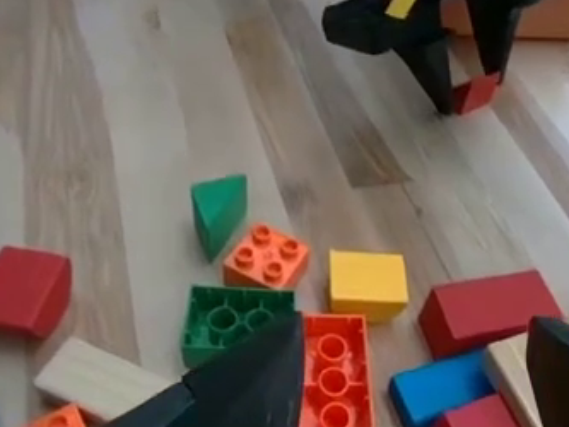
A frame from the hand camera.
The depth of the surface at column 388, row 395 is 25.1 centimetres.
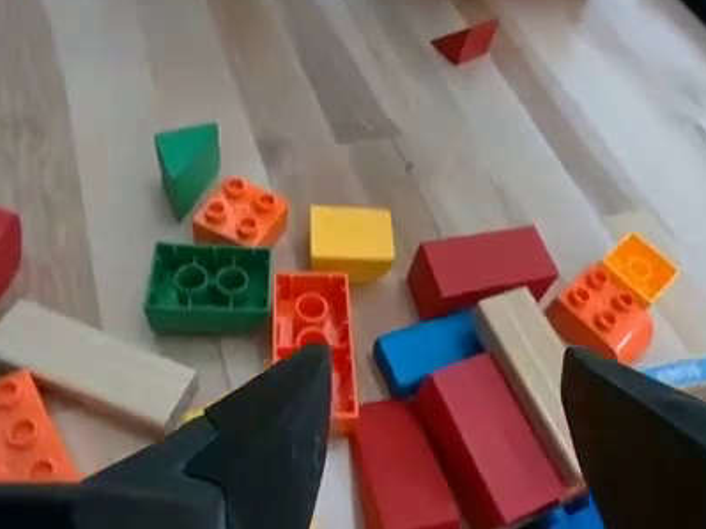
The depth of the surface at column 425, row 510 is 19.7 centimetres.
